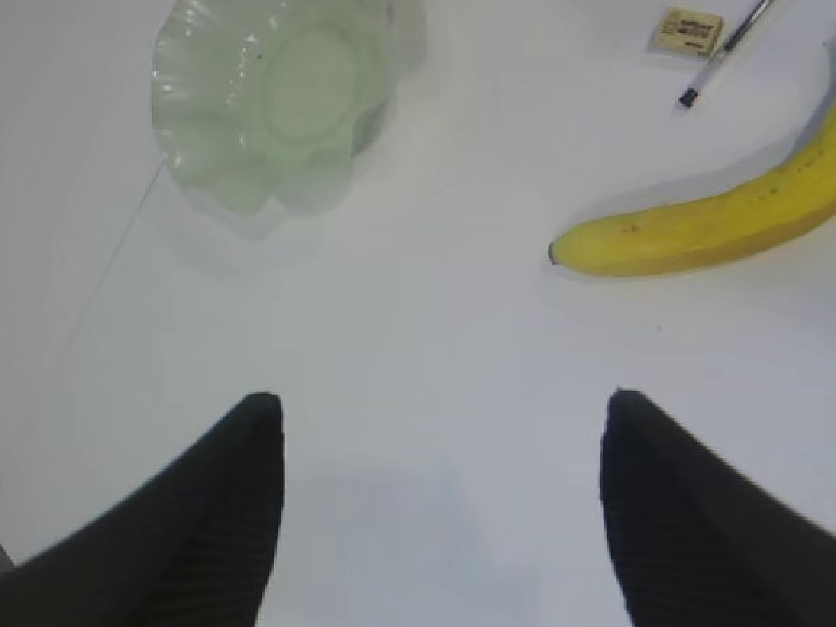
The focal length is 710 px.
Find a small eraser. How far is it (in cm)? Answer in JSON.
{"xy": [687, 31], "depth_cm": 40.9}
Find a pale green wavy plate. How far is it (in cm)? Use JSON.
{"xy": [202, 39], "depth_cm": 54.5}
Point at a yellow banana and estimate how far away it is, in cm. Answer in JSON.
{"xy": [732, 202], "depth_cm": 36.0}
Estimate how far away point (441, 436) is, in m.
0.456
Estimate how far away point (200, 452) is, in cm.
9.6
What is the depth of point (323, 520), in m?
0.490
